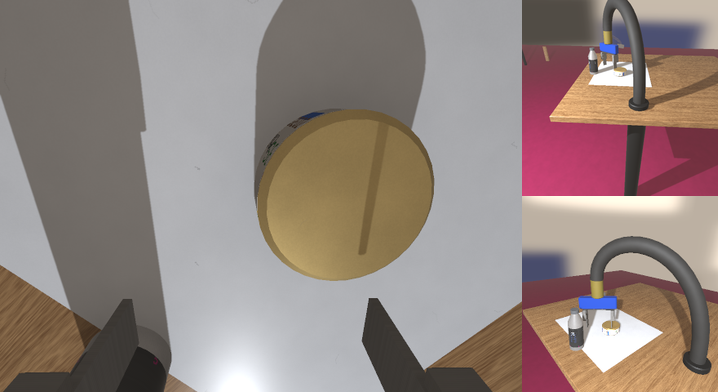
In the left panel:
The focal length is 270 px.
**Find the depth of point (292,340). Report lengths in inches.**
~7.5 inches

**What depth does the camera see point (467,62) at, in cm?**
~14.4 centimetres

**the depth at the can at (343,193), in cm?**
~12.3 centimetres

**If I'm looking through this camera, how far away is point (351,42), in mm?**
~136 millimetres

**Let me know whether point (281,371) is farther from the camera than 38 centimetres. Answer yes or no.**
no

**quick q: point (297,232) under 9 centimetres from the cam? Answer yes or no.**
no

